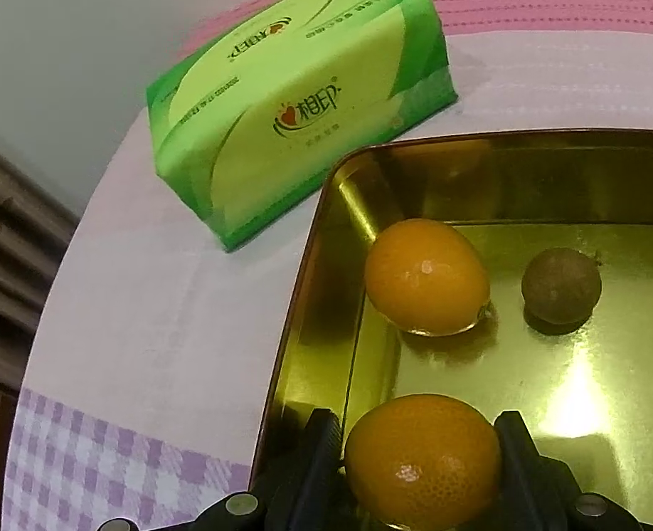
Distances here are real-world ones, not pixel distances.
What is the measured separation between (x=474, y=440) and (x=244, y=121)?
0.458 ft

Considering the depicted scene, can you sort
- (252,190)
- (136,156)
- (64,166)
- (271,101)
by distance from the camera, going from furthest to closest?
(64,166) → (136,156) → (252,190) → (271,101)

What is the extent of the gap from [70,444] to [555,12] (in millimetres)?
380

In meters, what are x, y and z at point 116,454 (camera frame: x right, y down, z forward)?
(-0.107, 0.087, 0.183)

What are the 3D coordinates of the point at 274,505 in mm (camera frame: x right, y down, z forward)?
(-12, 45, 74)

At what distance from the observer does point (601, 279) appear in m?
0.128

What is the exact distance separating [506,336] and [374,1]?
0.483 feet

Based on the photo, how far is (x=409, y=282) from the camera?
4.98 inches

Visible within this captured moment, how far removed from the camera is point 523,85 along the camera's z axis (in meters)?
0.189

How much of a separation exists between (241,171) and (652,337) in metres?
0.168

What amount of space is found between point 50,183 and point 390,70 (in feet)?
2.979

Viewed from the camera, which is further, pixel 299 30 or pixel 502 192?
pixel 299 30

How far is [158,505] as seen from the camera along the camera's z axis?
6.28 inches

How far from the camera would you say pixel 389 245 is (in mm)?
132

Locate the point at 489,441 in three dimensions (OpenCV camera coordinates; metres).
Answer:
(0.037, 0.041, 0.091)

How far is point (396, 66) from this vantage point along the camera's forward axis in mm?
171

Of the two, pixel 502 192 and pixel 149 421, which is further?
pixel 149 421

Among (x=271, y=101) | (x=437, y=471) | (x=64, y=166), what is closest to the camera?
(x=437, y=471)

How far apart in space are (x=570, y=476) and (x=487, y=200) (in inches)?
3.87

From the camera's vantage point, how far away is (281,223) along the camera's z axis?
203 millimetres

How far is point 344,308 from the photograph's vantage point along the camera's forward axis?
14.0 cm

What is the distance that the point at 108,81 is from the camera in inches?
20.85

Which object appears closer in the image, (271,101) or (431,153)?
(431,153)
